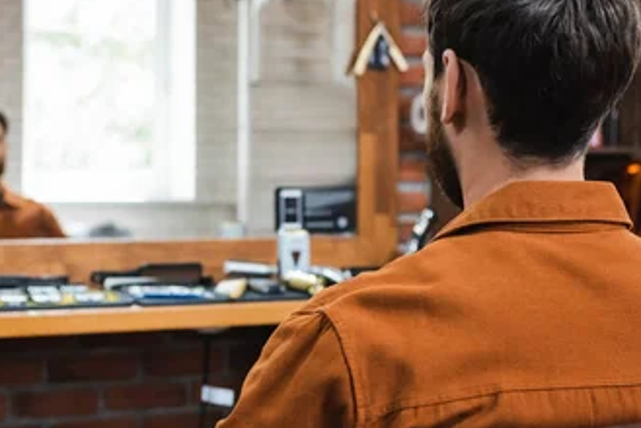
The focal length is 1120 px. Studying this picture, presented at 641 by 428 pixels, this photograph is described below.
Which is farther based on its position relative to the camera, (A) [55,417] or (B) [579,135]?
(A) [55,417]

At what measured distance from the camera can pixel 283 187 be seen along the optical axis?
118 inches

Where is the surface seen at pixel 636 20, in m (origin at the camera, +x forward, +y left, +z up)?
(1.20, -0.33, 0.20)

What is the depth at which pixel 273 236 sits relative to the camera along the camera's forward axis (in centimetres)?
290

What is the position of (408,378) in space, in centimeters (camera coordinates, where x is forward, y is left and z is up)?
(102, -8, -15)

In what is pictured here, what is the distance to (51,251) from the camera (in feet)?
8.77

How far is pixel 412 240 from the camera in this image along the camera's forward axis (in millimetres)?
2917

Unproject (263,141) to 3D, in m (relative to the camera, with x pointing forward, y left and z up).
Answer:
(3.25, 0.16, 0.21)

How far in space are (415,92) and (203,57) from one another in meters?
0.68

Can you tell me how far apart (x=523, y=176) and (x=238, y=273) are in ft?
5.22

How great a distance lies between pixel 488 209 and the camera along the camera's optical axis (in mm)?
1156

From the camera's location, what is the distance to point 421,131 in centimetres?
302

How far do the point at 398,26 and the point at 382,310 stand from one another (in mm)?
2063

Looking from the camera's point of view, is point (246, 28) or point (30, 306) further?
point (246, 28)

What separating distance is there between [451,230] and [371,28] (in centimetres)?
189

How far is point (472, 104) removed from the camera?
3.95ft

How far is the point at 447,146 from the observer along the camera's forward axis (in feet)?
4.16

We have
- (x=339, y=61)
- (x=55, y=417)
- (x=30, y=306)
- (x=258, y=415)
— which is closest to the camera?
(x=258, y=415)

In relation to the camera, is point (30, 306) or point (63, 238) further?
point (63, 238)

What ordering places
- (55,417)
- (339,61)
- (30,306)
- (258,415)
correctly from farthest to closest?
1. (339,61)
2. (55,417)
3. (30,306)
4. (258,415)

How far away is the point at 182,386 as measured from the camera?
276 centimetres

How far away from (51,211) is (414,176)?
38.2 inches

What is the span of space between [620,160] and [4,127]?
175cm
